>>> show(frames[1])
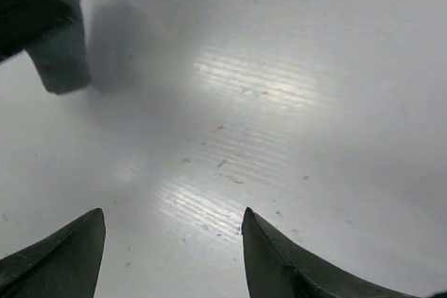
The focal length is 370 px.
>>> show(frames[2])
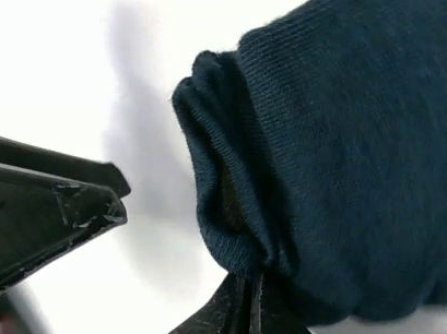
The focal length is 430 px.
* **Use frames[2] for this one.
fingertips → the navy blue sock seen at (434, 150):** 8 centimetres
